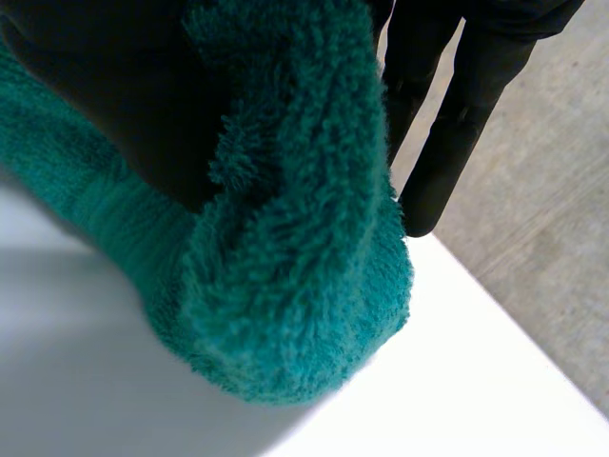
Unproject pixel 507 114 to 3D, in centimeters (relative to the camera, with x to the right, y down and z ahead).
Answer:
(32.7, -17.6, 59.0)

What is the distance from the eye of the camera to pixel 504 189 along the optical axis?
0.579 m

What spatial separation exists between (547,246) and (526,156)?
0.455 ft

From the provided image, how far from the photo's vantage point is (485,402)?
0.248m

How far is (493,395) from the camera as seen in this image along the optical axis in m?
0.265

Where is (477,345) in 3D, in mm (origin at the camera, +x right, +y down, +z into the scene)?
(155, 105, 328)

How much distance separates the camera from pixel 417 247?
465mm

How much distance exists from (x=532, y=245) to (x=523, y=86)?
249 millimetres

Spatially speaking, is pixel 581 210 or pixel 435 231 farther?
pixel 435 231

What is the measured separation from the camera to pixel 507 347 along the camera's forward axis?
393 mm

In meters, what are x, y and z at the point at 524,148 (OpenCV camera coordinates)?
(0.342, -0.118, 0.569)

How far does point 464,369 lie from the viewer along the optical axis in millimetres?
265

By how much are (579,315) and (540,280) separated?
6.4cm

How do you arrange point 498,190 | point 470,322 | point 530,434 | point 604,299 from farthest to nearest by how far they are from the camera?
point 498,190 > point 604,299 > point 470,322 > point 530,434

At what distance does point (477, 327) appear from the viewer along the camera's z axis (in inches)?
14.52

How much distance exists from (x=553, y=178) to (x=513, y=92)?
15.3 centimetres

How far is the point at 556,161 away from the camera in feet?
1.776

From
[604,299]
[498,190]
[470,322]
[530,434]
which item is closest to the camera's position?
[530,434]

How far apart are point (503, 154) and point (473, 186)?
0.065 metres

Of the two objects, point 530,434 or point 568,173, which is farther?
point 568,173

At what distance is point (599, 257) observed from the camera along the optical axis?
1.629 feet

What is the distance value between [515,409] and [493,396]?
2.5cm

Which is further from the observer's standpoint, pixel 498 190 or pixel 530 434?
pixel 498 190
